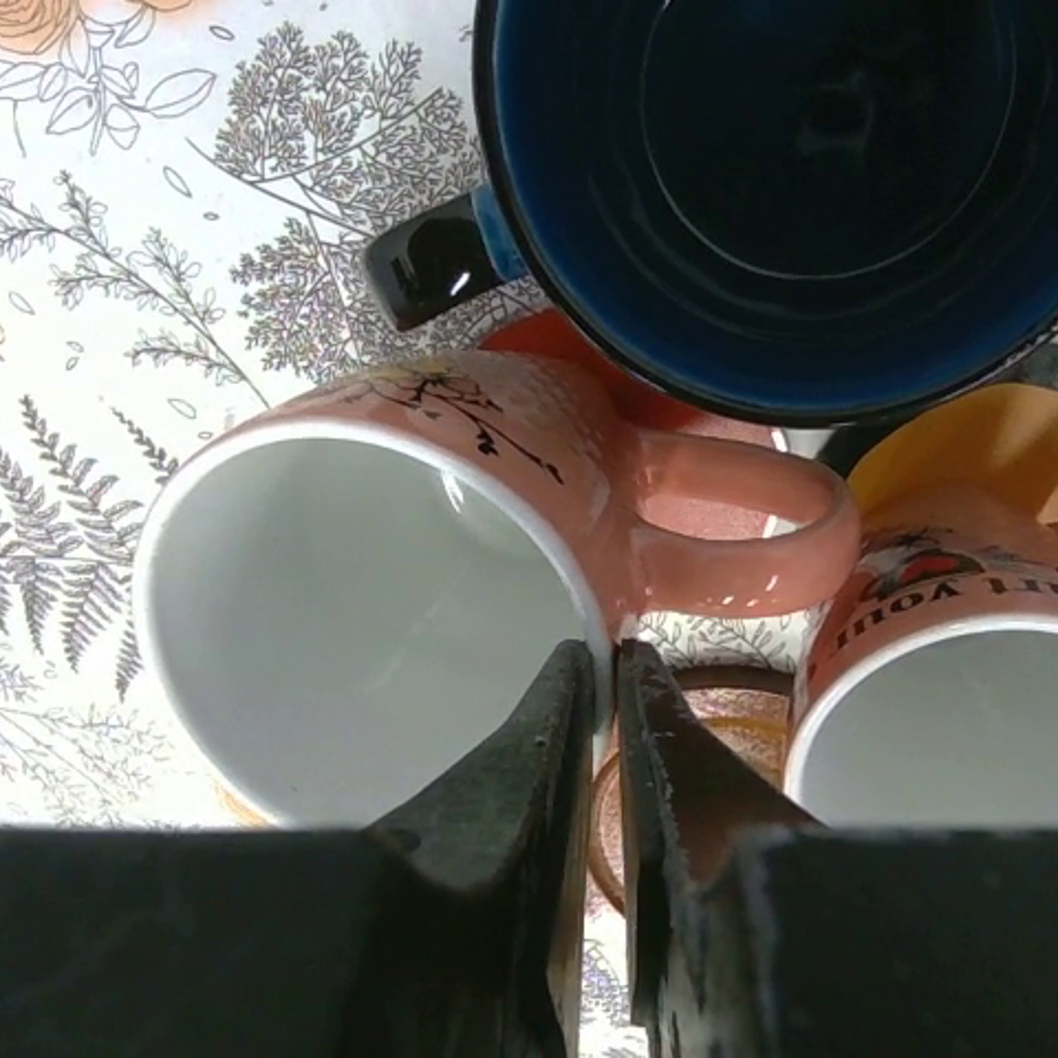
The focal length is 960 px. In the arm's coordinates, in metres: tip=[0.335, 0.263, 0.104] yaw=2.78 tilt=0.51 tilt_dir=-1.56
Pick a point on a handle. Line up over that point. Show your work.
Handle: pixel (721, 578)
Going straight down, the gripper lands at: (627, 606)
Error right in the image ≈ 0.016 m
Error up in the image ≈ 0.006 m
Image right, in the arm's axes = (cos(yaw), sin(yaw)) = (cos(2.78), sin(2.78)) = (-0.935, 0.354)
Image up, in the arm's axes = (-sin(yaw), cos(yaw)) = (-0.354, -0.935)
Move = error right * image right + error up * image up = 0.016 * (-0.935, 0.354) + 0.006 * (-0.354, -0.935) = (-0.017, 0.000) m
New position = tip + move = (0.335, 0.263) + (-0.017, 0.000) = (0.318, 0.263) m
Length of the move = sqrt((-0.017)^2 + 0.000^2) = 0.017 m
Lined up before moving (within 0.02 m)? 0.017 < 0.02, so yes
